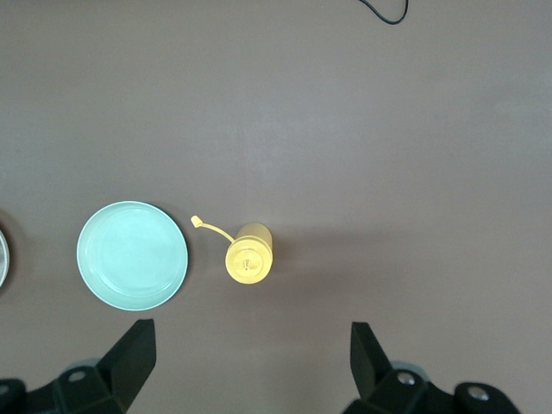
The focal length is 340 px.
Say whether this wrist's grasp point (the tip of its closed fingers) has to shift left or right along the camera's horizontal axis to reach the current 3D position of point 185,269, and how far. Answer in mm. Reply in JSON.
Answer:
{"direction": "left", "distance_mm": 153}

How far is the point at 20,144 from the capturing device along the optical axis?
0.59 m

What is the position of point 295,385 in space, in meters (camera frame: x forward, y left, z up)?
(0.632, -0.033, -0.336)

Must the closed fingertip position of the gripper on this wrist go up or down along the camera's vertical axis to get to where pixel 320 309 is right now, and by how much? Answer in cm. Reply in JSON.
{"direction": "down", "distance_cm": 12.6}

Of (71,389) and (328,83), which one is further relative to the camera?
(328,83)

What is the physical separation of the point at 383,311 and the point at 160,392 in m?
0.45

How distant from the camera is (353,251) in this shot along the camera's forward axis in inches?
23.85

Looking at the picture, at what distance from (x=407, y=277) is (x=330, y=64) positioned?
40.4 centimetres

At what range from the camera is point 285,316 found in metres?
0.62

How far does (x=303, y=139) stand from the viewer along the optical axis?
1.930 ft

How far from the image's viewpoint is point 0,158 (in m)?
0.60

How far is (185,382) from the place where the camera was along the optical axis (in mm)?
635

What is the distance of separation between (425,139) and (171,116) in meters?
0.45

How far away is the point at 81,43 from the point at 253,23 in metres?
0.30

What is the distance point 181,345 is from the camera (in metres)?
0.63

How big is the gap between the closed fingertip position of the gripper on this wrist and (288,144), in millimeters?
460

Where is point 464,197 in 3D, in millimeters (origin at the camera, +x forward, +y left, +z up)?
(594, -334, 19)

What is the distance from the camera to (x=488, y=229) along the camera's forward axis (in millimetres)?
599

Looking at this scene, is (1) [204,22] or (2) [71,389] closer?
(2) [71,389]

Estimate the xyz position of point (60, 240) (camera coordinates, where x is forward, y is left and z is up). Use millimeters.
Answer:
(610, 401, -58)

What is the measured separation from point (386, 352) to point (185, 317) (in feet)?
1.26

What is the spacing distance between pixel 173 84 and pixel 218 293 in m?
0.38

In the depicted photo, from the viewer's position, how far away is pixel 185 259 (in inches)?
23.32

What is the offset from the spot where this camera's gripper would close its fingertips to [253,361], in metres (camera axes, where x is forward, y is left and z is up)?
(0.465, 0.037, -0.230)
